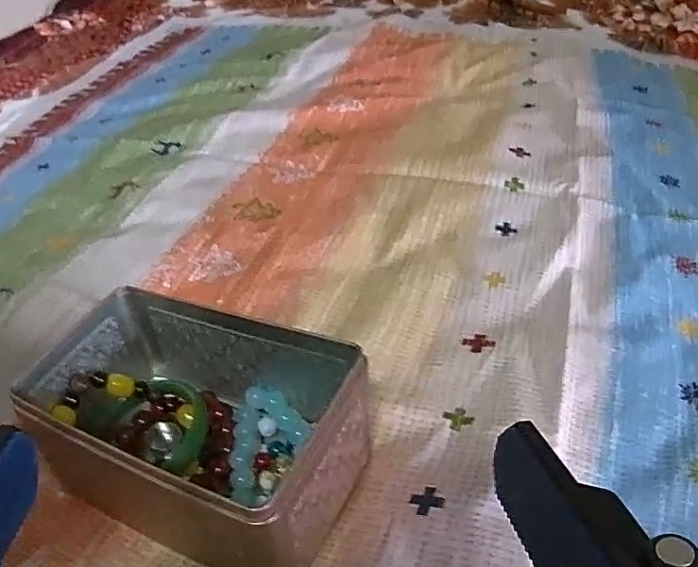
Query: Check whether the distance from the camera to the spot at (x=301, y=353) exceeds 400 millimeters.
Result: no
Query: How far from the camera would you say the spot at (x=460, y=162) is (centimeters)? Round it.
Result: 49
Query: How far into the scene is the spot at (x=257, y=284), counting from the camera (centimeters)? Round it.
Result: 39
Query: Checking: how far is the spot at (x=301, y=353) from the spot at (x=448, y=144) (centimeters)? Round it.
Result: 32
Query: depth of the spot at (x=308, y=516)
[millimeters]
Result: 208
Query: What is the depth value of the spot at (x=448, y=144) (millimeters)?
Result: 515
